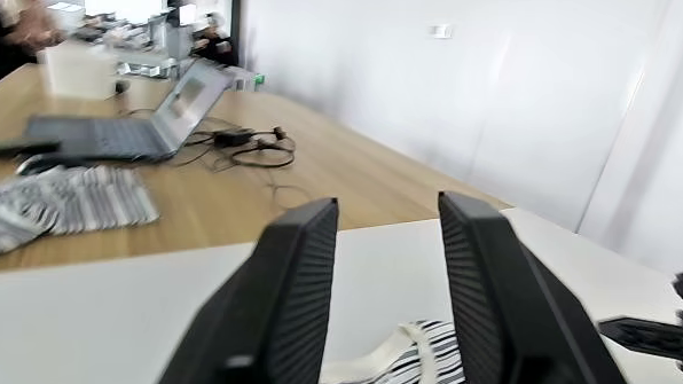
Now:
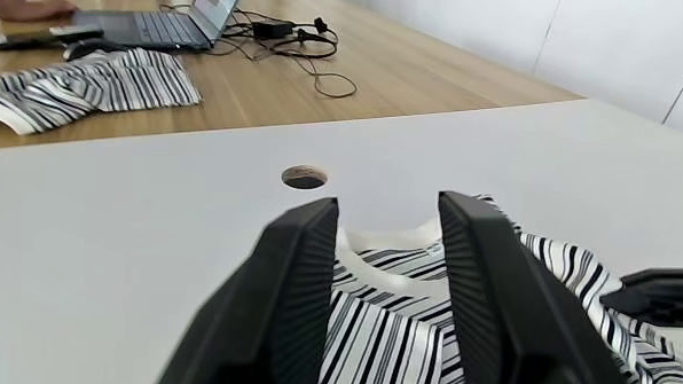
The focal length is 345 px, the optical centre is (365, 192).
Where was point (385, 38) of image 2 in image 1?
[337, 143]
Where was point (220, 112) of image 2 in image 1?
[177, 231]
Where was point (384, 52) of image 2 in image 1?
[336, 158]
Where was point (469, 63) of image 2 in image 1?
[411, 169]
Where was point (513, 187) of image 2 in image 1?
hidden
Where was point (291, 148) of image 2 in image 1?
hidden
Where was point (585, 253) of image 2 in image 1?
hidden
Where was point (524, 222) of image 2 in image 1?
hidden
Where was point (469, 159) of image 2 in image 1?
[413, 274]
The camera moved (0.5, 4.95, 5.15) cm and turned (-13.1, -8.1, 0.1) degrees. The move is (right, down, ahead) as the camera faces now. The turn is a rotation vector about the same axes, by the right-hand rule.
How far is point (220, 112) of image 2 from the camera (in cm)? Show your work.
In image 1: (177, 231)
Lens distortion: small
Corrected for the turn = (177, 231) rotated by (13.1, 8.1, -0.1) degrees = (236, 152)
Shift in y = 152 - 112 = 40 px
Pixels from centre = 152 - 192 = -40 px
Depth = (focal length * move down - pixels from centre * move ahead) / shift = (345 * 4.95 - (-40) * 5.15) / 40 = (1707.75 - (-206)) / 40 = 1913.75 / 40 = 47.8 cm
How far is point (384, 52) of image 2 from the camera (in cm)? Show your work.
In image 1: (336, 158)
Lens distortion: small
Corrected for the turn = (336, 158) rotated by (13.1, 8.1, -0.1) degrees = (385, 75)
Shift in y = 75 - 52 = 23 px
Pixels from centre = 75 - 192 = -117 px
Depth = (focal length * move down - pixels from centre * move ahead) / shift = (345 * 4.95 - (-117) * 5.15) / 23 = (1707.75 - (-602.55)) / 23 = 2310.3 / 23 = 100.4 cm
